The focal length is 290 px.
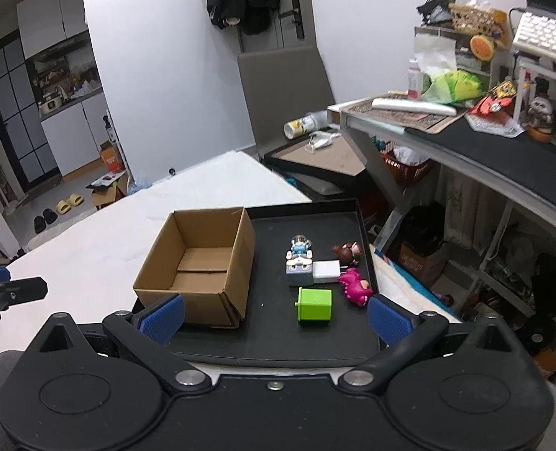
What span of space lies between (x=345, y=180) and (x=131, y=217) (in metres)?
0.604

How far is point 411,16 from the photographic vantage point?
63.3 centimetres

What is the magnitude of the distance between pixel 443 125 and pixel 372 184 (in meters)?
0.345

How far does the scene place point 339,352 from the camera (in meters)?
0.376

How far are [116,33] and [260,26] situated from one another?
2.759 ft

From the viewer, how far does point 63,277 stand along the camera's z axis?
1.890 feet

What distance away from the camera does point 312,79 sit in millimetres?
1073

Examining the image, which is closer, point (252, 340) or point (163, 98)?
point (252, 340)

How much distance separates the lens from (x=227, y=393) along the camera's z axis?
0.051 metres

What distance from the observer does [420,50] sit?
457 mm

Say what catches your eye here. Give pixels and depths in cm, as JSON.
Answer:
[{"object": "black tray", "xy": [267, 342], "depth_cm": 40.6}, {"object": "grey chair", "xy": [286, 78], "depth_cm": 102.1}, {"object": "green cube", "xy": [314, 304], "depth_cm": 39.5}, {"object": "paper cup", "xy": [300, 124], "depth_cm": 101.8}, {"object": "blue-and-grey figurine", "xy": [299, 260], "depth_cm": 47.0}, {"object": "cluttered desk", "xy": [478, 143], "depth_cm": 34.8}]

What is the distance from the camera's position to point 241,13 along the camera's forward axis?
1141 millimetres

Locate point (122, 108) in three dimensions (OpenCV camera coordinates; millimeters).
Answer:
(-934, -706, 1435)

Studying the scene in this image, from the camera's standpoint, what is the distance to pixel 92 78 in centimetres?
217.0

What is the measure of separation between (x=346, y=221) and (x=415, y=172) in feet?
0.844

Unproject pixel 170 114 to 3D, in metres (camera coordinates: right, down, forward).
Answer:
(-0.678, -0.700, 1.617)

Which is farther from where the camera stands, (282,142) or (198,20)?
(198,20)

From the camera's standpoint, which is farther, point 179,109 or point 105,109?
point 105,109
